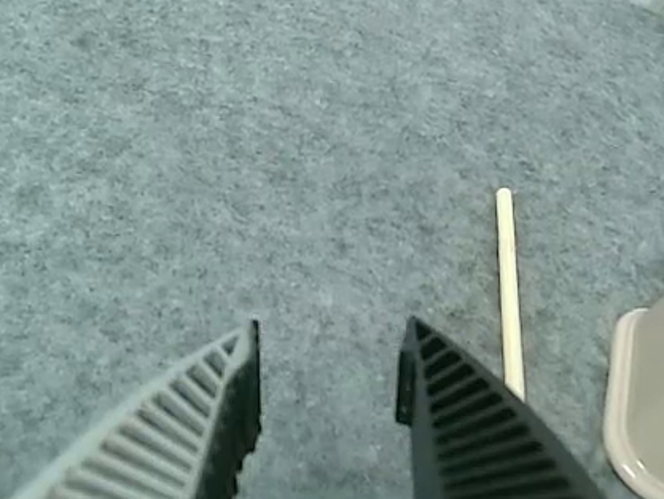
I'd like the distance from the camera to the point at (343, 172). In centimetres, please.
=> 26.5 centimetres
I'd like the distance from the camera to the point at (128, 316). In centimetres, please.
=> 21.2 centimetres
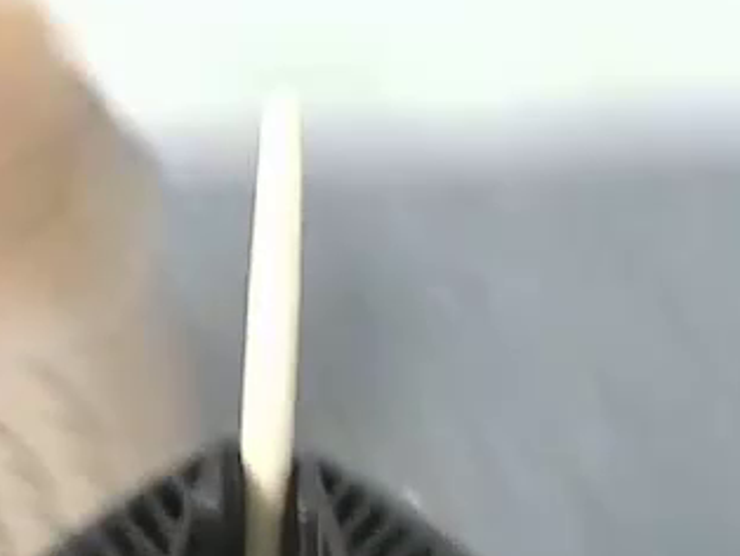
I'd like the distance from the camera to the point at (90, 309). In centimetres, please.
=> 23.7 centimetres
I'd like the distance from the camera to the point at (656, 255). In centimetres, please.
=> 47.4 centimetres
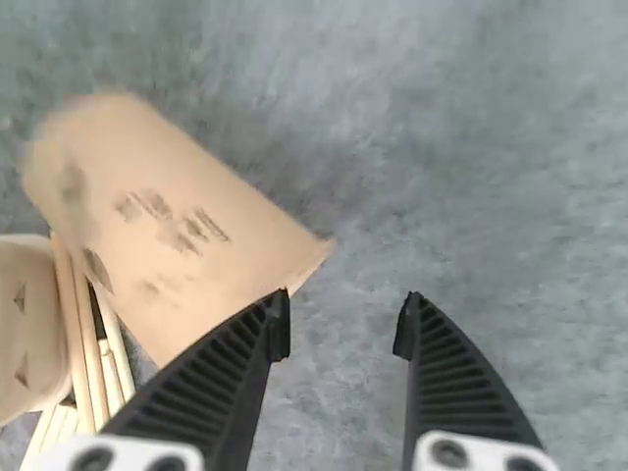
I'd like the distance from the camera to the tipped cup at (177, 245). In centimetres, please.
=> 14.5 centimetres
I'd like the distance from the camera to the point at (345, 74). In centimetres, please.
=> 18.7 centimetres
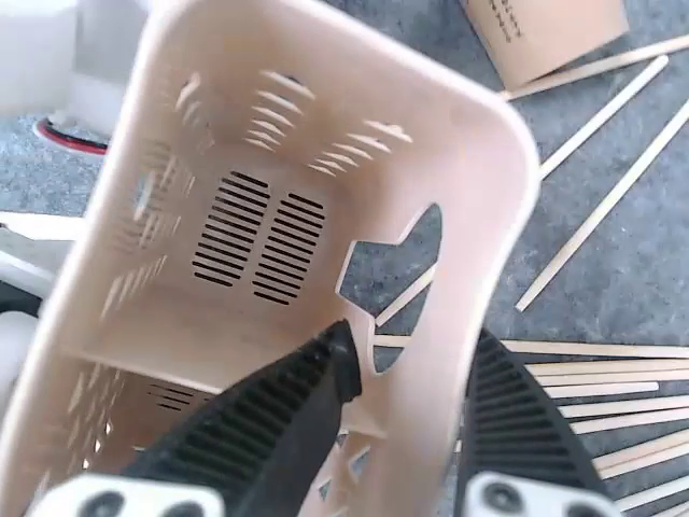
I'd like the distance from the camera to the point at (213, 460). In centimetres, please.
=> 8.5 centimetres
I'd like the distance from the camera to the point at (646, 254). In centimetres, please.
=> 33.3 centimetres
